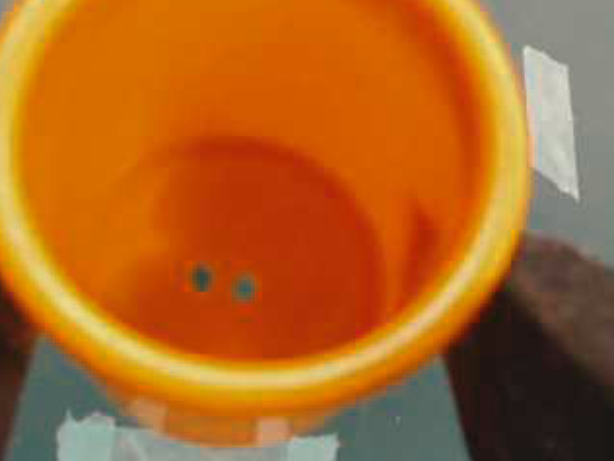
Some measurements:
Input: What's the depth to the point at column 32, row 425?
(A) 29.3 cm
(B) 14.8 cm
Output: (A)
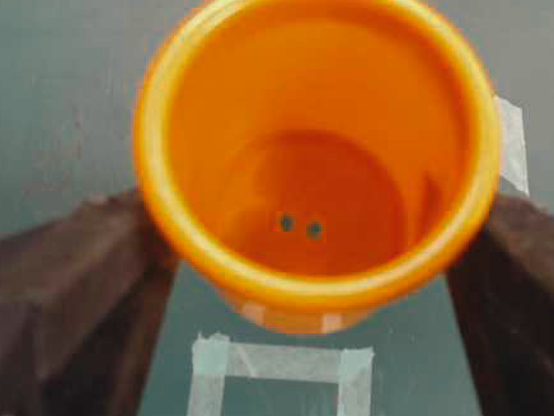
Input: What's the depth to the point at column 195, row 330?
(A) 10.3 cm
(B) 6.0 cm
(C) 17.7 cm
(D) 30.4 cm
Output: (D)
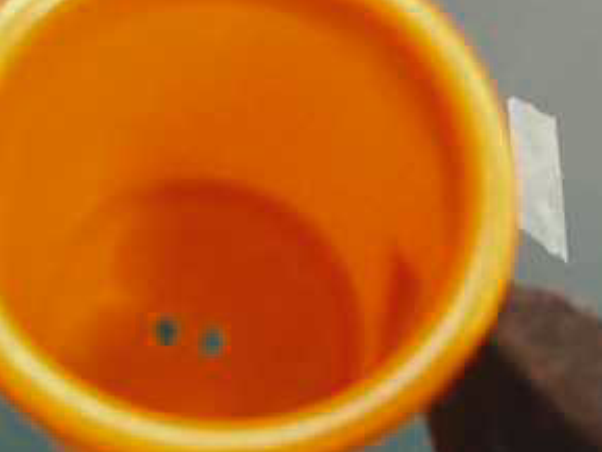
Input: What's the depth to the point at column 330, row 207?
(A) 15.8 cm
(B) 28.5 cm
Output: (A)
